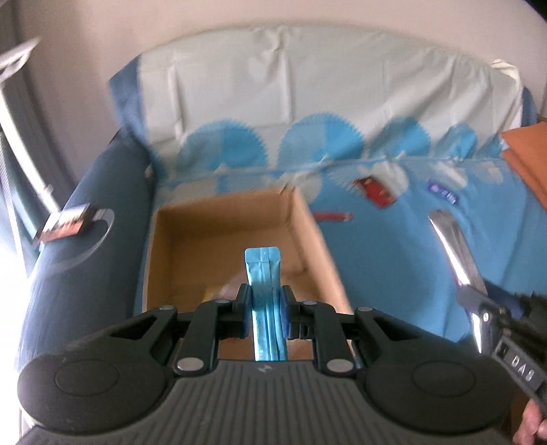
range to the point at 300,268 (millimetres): 486
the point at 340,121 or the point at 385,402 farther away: point at 340,121
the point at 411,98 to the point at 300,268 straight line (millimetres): 679
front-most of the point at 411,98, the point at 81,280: point at 81,280
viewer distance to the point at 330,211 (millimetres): 629
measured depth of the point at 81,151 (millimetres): 811
